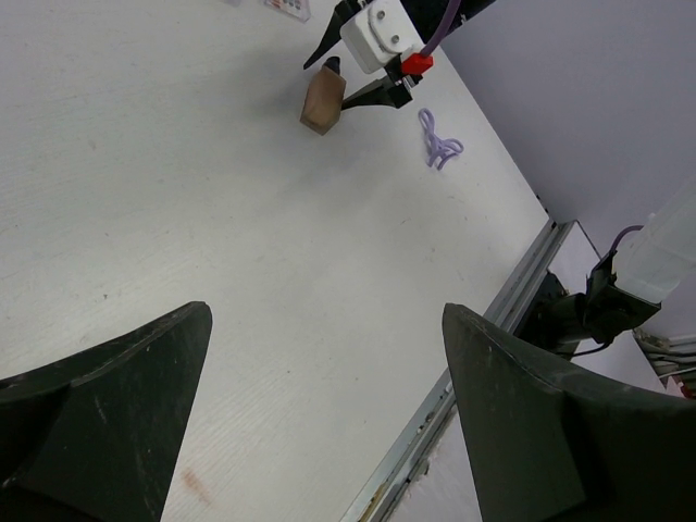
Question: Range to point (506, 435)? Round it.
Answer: 9 cm

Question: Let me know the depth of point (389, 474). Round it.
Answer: 38 cm

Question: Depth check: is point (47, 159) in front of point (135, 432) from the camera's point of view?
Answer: no

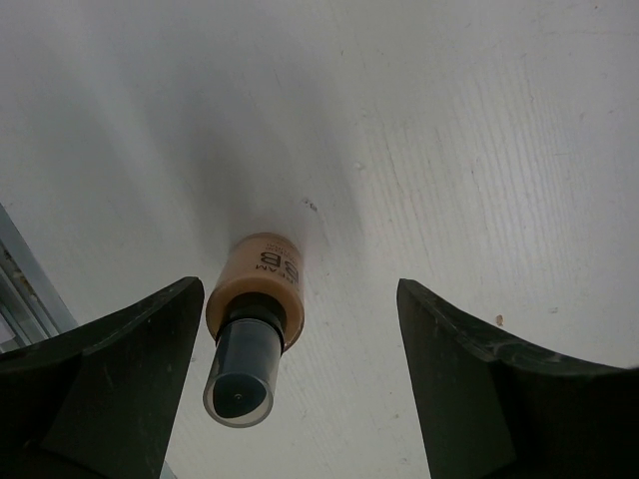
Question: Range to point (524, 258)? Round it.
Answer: 20 cm

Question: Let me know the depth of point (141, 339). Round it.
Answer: 10 cm

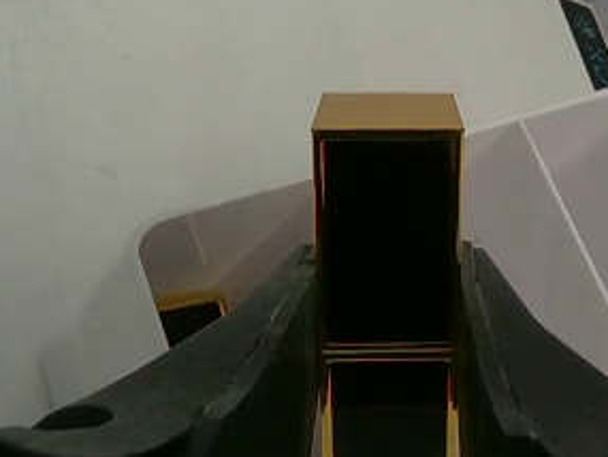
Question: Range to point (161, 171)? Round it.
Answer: 29 cm

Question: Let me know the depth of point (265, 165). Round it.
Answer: 32 cm

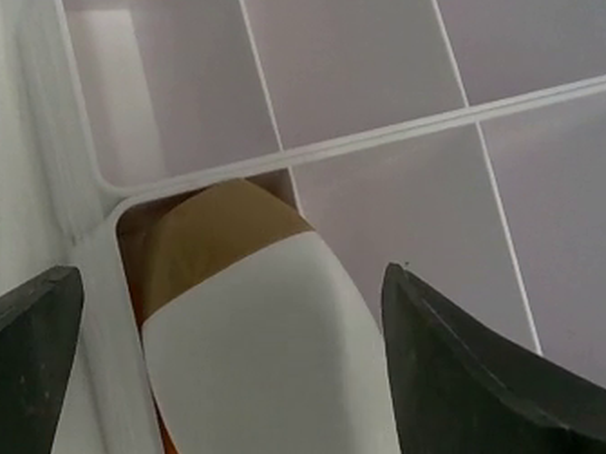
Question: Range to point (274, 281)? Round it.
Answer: 17 cm

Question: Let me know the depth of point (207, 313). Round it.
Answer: 18 cm

